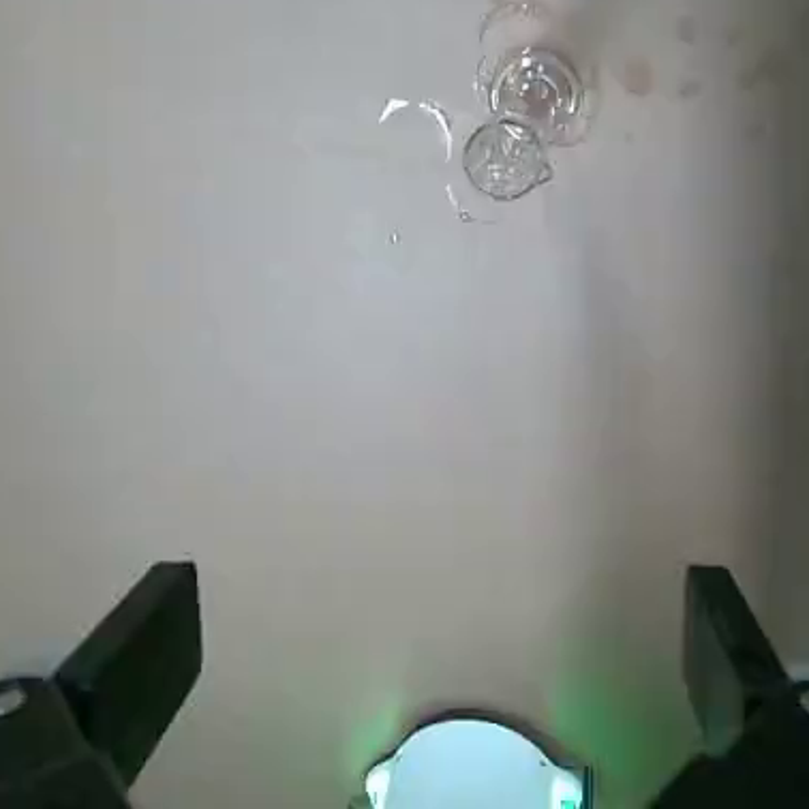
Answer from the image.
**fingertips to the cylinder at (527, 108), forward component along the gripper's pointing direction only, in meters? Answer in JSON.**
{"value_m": 0.40}

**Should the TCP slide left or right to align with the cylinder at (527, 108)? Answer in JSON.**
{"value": "right"}

